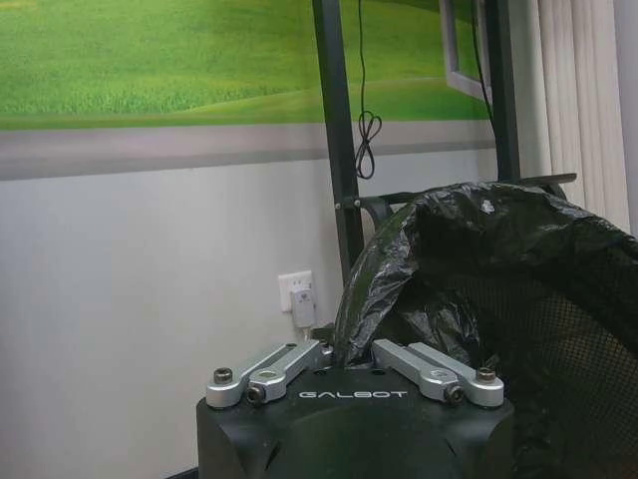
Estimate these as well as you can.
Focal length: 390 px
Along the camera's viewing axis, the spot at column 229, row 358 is 84.5 centimeters out.
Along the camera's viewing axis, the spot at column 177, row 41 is 78.6 centimeters out.
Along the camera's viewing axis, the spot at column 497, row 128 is 103.8 centimeters out.
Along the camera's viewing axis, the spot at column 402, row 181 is 103.0 centimeters out.
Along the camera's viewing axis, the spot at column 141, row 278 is 77.4 centimeters out.
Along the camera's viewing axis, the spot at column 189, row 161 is 80.4 centimeters out.
